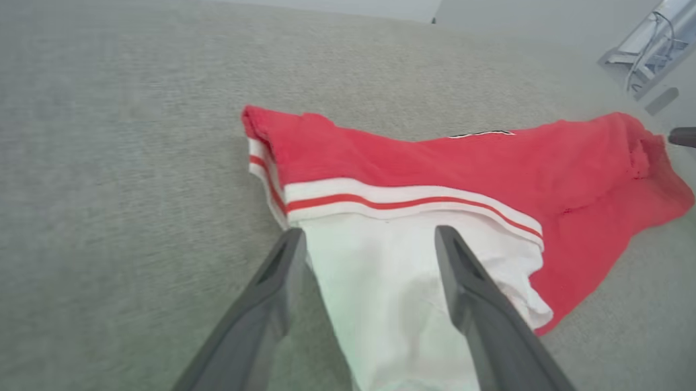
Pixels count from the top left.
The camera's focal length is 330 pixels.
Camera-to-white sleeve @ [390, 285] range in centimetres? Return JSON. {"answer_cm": 14.1}
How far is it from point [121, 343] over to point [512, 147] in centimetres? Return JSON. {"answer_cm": 27.2}
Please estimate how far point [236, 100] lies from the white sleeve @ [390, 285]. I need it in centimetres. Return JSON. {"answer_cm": 14.8}
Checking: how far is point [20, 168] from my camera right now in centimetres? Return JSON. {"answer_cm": 15.2}
